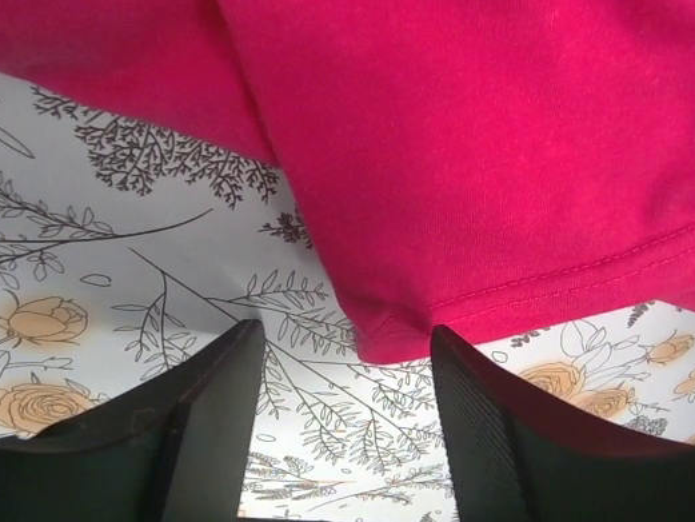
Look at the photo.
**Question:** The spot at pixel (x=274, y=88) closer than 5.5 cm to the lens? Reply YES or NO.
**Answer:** NO

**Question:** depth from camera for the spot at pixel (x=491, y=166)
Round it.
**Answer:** 12 cm

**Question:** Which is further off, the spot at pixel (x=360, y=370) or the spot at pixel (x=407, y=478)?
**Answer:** the spot at pixel (x=407, y=478)

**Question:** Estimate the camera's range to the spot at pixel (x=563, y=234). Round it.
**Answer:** 13 cm

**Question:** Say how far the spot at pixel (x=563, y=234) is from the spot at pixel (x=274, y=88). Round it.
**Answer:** 8 cm

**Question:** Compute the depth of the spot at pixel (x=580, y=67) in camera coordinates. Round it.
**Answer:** 11 cm

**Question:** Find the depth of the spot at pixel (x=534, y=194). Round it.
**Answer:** 12 cm

